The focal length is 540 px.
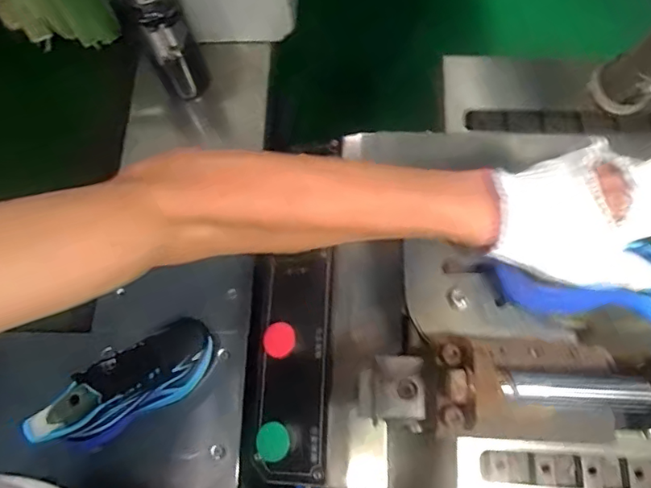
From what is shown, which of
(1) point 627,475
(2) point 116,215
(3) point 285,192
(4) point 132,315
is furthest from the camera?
(4) point 132,315

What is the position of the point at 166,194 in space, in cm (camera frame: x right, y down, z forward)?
(-10.2, -3.2, 34.6)

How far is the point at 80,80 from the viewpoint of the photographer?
104.3cm

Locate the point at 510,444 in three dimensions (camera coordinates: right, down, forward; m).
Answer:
(0.165, 0.180, 0.482)

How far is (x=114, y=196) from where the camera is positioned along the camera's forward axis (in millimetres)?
329

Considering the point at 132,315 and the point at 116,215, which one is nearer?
the point at 116,215

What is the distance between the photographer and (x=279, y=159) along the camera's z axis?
37.1cm

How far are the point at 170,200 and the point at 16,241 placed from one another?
9.3 centimetres

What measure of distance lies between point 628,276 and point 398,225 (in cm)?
18.0

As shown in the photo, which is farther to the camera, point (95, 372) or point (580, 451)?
point (95, 372)

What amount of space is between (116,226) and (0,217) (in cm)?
5.8

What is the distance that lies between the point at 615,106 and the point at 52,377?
2.496 feet

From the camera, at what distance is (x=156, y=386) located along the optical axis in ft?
2.337

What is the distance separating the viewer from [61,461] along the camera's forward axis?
2.377ft

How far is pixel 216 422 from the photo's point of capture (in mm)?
750

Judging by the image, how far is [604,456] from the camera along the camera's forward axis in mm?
481

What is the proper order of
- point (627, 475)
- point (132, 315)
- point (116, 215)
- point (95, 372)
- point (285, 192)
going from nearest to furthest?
point (116, 215) < point (285, 192) < point (627, 475) < point (95, 372) < point (132, 315)

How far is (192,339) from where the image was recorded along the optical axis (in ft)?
2.370

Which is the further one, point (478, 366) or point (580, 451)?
point (580, 451)

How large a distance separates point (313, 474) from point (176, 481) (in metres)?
0.251

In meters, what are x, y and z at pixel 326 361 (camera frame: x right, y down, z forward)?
(0.001, 0.132, 0.602)

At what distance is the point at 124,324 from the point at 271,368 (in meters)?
0.271

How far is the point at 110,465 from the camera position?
727mm
